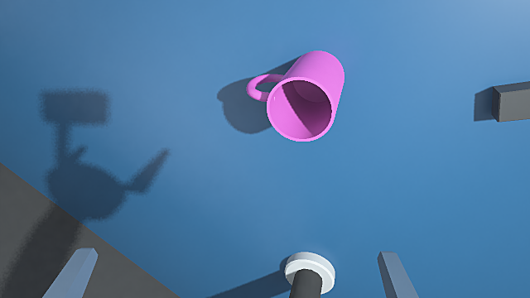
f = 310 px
Measured against the claw, the mug at (303, 98) lies right.
Distance from the fingertips to the block at (511, 102): 35.4 centimeters.
To center on point (352, 213), the arm must translate right.
Point (352, 213) lies ahead of the gripper tips, along the gripper axis, by 24.3 centimeters.
The along-axis distance from the fingertips to the mug at (303, 98) works out to 29.4 centimeters.
To line up with point (375, 37), the gripper must shift right.
Along the gripper's pointing direction, point (521, 65) lies ahead of the fingertips by 24.9 centimeters.
